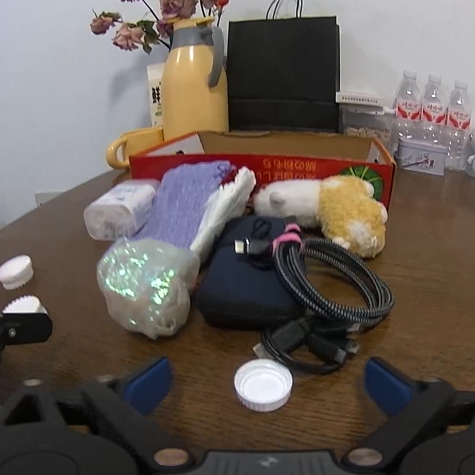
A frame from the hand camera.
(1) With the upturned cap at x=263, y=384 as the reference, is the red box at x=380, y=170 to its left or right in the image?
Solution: right
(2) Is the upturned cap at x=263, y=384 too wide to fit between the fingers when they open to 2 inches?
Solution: nope
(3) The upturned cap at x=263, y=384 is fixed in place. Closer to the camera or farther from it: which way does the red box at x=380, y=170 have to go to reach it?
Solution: closer
